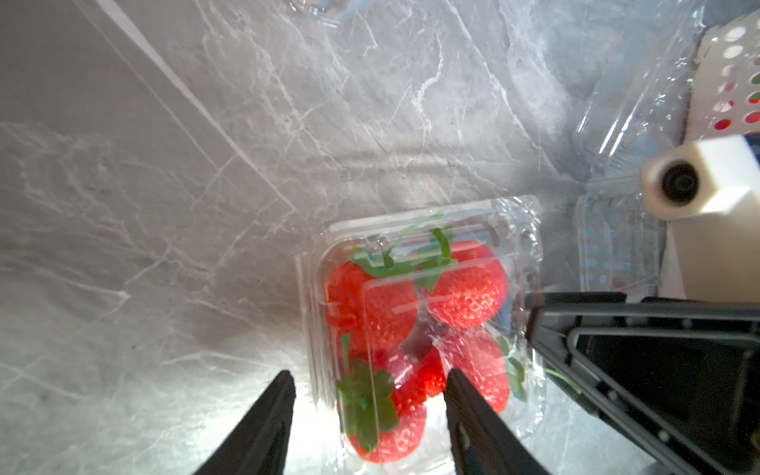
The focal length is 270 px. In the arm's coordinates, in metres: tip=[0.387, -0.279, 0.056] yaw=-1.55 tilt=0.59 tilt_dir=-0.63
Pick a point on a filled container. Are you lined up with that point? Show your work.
Filled container: at (523, 214)
Going straight down, the gripper lands at: (373, 383)
Error right in the image ≈ 0.119 m
Error up in the image ≈ 0.062 m
Image right, in the arm's axes = (cos(yaw), sin(yaw)) = (cos(-1.55), sin(-1.55)) = (0.021, -1.000)
Image up, in the arm's axes = (-sin(yaw), cos(yaw)) = (1.000, 0.021)
Move = error right × image right + error up × image up = 0.119 × (0.021, -1.000) + 0.062 × (1.000, 0.021) = (0.064, -0.118) m
Goal = tip + move = (0.387, -0.279) + (0.064, -0.118) = (0.451, -0.397) m
Length of the move = √(0.064² + (-0.118)²) = 0.134 m
Lined up (within 0.02 m)? 0.134 ≥ 0.02, so no
